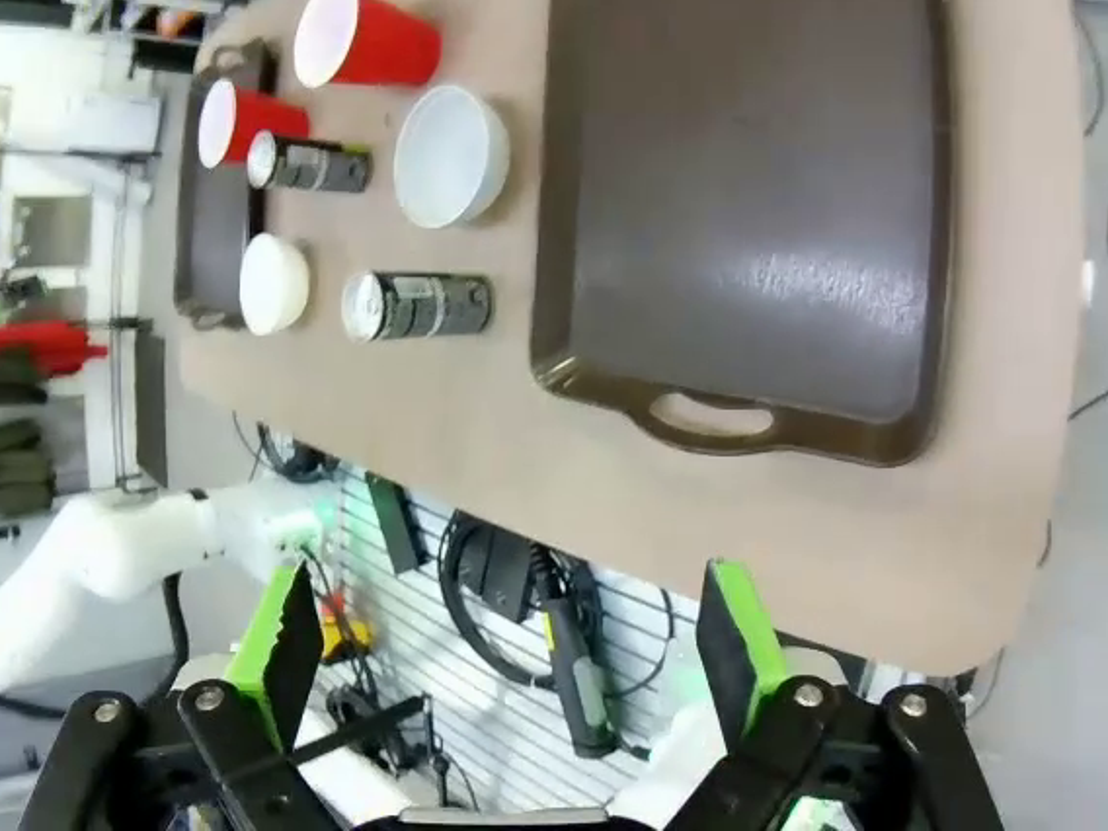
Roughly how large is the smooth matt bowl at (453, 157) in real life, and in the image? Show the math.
True size ≈ 11.4 cm
Opposite edges: (451, 84), (451, 223)
Size in the image = 223 - 84 = 139 px
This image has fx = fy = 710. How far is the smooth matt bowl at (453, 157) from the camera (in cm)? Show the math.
Depth = focal length * true size / size in the image = 710 * 11.4 / 139 = 58.2 cm
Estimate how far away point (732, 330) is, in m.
0.423
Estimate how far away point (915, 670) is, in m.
0.344
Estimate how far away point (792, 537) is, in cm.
40.4
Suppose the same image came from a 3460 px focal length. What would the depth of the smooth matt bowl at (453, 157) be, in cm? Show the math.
Depth = focal length * true size / size in the image = 3460 * 11.4 / 139 = 283.8 cm
